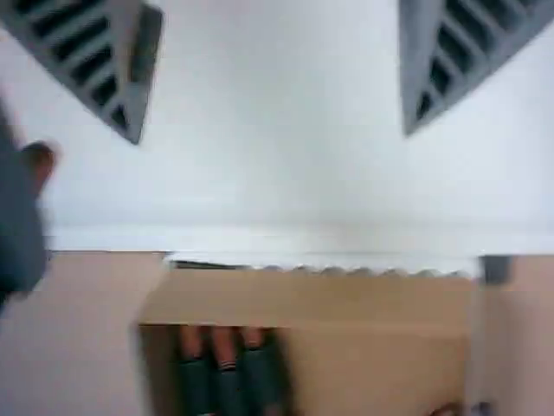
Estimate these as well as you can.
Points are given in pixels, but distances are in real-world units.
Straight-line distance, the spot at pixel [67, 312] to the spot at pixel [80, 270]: 3.0 cm.
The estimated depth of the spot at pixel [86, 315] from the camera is 28.9 cm.
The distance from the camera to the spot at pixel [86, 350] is 28.2 cm.
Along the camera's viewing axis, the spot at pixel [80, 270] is 29.5 cm out.
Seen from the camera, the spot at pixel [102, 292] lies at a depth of 29.3 cm.
